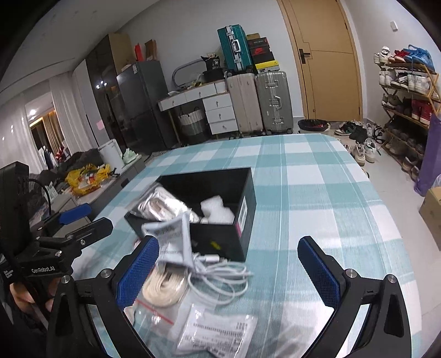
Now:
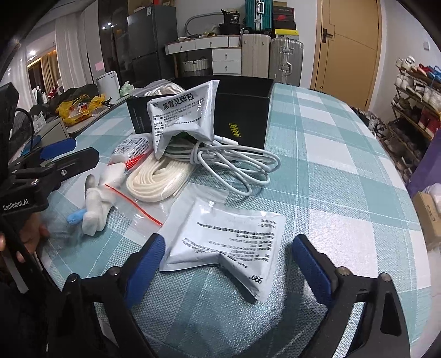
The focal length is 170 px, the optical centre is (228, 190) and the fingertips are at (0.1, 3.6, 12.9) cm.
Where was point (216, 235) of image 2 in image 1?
[206, 333]
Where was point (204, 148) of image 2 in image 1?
[192, 272]
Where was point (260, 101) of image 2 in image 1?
[228, 227]
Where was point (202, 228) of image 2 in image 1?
[197, 328]
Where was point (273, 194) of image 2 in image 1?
[253, 294]
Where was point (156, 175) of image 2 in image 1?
[162, 287]
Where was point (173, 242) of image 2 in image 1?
[178, 338]
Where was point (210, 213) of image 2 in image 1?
[202, 317]
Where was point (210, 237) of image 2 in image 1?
[203, 334]
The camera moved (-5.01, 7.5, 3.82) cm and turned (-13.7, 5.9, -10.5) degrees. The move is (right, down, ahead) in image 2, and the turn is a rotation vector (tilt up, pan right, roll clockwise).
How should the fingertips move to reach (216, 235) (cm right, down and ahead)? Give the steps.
In image 1: (206, 333)
Lens distortion: too large to triangulate
Depth: about 11.5 cm
Right of the camera: about -0.8 cm
Down from the camera: about 3.2 cm
Offset = (right, down, depth) - fingertips = (-0.8, 3.2, 11.5) - (0.1, 3.6, 12.9) = (-0.9, -0.4, -1.4) cm
Would closing now pinch that exact spot? yes
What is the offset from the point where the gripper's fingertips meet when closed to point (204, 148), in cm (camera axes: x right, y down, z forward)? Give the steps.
In image 1: (192, 272)
Lens distortion: too large to triangulate
Depth: about 14.4 cm
Right of the camera: about -2.1 cm
Down from the camera: about -3.7 cm
Offset = (right, down, depth) - fingertips = (-2.1, -3.7, 14.4) - (0.1, 3.6, 12.9) = (-2.2, -7.3, 1.5) cm
Would closing now pinch that exact spot? no
